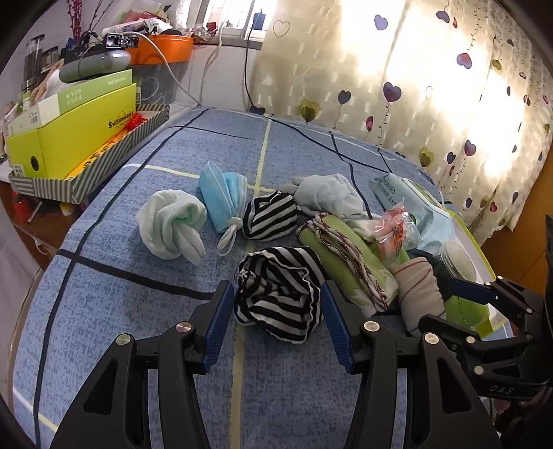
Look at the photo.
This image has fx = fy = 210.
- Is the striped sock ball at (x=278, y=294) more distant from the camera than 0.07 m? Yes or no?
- yes
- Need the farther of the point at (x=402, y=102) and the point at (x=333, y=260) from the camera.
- the point at (x=402, y=102)
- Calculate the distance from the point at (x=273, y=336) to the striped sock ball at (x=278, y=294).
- 0.033 m
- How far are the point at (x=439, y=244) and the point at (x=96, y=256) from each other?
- 0.401 m
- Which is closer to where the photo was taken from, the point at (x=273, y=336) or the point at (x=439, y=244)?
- the point at (x=273, y=336)
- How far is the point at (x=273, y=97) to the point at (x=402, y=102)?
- 0.400 m
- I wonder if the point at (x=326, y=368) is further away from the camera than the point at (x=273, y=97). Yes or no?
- no
